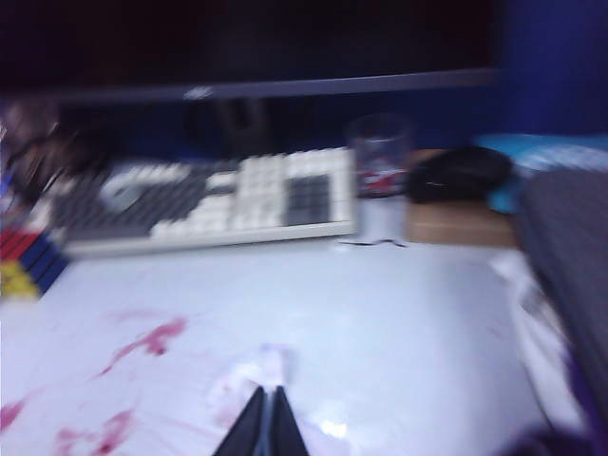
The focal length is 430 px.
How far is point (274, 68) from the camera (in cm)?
45.0
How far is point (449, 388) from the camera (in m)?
0.364
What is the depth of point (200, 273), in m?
0.514
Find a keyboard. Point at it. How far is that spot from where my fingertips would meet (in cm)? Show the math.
Where the fingertips would meet: pixel (269, 394), depth: about 9.6 cm
Keyboard: pixel (148, 208), depth: about 55.9 cm
Ahead = object depth - fingertip depth = 55.9 - 9.6 = 46.3 cm
Right of the fingertips: about -19.9 cm
Down from the fingertips: about -6.1 cm
Total distance = sqrt(ahead^2 + right^2 + down^2) = sqrt(46.3^2 + (-19.9)^2 + (-6.1)^2) = 50.8 cm
